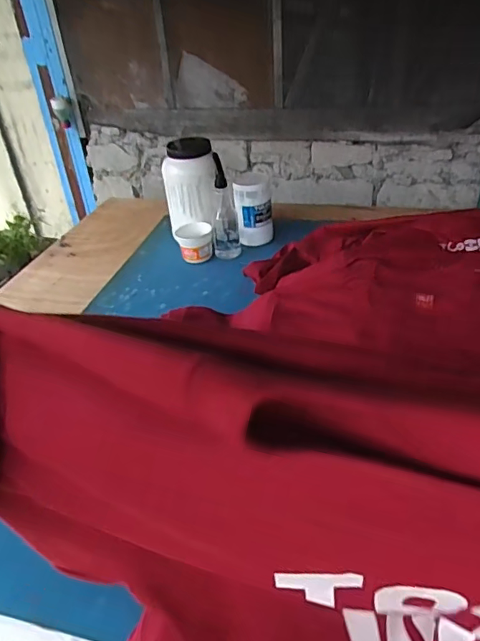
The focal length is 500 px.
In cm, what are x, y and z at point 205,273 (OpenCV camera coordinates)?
(-8.7, -11.8, 126.6)

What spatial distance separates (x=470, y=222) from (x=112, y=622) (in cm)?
88.5

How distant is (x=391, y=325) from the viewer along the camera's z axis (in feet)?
2.402

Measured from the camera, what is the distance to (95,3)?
1.591 meters

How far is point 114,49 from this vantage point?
166.1cm

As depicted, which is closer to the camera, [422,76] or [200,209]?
[200,209]

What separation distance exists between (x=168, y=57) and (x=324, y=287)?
1202 mm

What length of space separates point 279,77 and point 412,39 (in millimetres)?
394

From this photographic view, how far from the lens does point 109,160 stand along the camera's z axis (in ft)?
5.994

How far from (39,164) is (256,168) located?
97.8 cm

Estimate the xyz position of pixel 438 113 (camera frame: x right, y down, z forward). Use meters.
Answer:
(0.603, -0.629, 1.536)

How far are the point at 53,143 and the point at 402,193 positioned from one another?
129.9 cm

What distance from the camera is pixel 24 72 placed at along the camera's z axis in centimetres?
195.7

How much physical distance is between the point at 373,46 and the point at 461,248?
2.871 feet

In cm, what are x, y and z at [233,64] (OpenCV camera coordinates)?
(-2.0, -84.2, 165.9)

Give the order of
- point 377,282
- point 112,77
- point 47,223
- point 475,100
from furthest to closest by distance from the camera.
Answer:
point 47,223 > point 112,77 > point 475,100 > point 377,282

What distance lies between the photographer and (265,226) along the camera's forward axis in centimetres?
134.4

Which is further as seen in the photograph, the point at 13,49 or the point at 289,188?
the point at 13,49

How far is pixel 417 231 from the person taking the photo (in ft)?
3.102

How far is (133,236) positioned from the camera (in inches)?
57.38

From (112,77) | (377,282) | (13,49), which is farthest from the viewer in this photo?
(13,49)

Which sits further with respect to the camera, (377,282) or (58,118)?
(58,118)

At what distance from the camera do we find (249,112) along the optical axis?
163.1cm
